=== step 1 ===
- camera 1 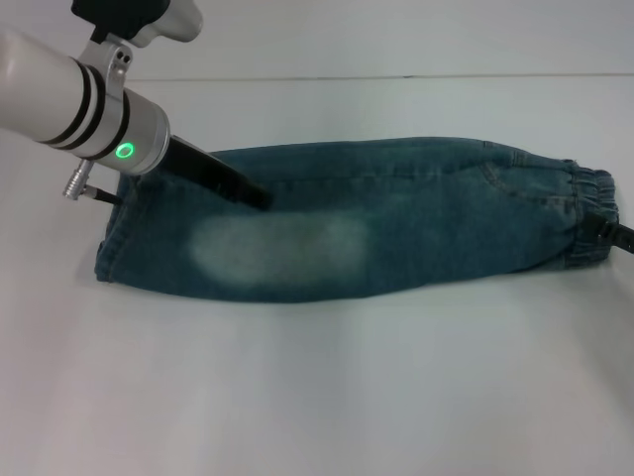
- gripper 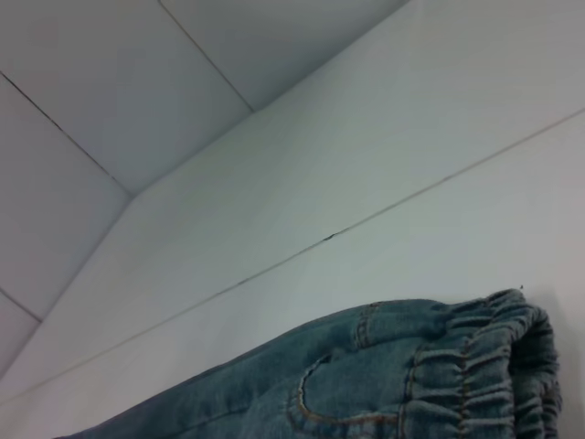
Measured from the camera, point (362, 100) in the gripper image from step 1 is 28.3 in away.
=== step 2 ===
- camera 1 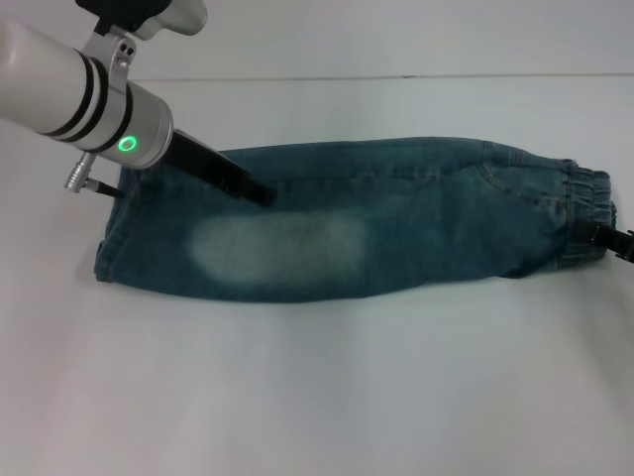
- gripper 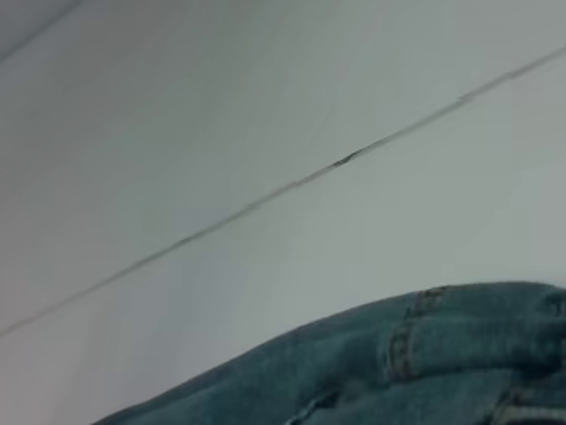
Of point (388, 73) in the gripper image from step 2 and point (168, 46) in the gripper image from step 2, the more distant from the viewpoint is point (168, 46) in the gripper image from step 2.
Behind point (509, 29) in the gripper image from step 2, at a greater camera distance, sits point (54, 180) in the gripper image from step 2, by 12.4 in.
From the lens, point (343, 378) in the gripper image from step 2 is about 12.9 in away.
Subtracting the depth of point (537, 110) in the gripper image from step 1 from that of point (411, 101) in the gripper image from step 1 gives 7.1 in.
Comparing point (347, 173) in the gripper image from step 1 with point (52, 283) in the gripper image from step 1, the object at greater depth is point (52, 283) in the gripper image from step 1.
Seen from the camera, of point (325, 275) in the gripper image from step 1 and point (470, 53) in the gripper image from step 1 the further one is point (470, 53) in the gripper image from step 1.
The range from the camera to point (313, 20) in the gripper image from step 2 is 24.8 in.
